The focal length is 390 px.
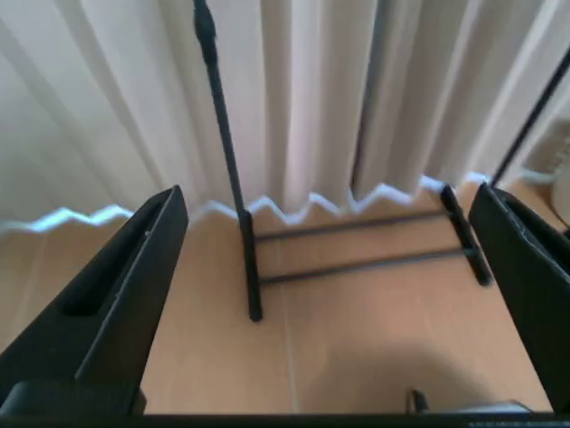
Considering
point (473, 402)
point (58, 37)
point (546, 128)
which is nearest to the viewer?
point (58, 37)

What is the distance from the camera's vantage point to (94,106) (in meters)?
1.045

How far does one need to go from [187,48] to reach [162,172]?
42.7 cm

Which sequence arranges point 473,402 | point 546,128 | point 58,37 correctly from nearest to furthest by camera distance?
point 58,37
point 473,402
point 546,128

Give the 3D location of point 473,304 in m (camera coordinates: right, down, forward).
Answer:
(0.608, 0.293, 1.225)

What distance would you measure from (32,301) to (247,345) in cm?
74.8

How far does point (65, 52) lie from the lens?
3.000 ft

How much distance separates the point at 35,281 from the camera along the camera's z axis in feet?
4.503

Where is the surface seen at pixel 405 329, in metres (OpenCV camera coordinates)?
(0.375, 0.359, 1.192)

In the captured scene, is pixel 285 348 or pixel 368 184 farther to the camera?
pixel 368 184

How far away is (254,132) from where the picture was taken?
1.167m

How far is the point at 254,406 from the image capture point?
1.096m

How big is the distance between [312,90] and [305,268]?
58.1cm

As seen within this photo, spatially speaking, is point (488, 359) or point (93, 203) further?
point (93, 203)

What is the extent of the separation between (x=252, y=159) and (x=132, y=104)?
1.293ft

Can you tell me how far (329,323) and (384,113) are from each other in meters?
0.658

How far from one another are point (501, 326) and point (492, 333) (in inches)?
1.65

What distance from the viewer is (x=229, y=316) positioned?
1.248 metres

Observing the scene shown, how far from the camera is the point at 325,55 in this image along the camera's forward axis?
0.993 metres

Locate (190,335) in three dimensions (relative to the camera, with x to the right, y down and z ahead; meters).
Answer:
(-0.291, 0.377, 1.221)

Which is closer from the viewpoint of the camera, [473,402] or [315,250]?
[473,402]

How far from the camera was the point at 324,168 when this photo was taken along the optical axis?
4.340ft

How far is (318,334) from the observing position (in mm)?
1198
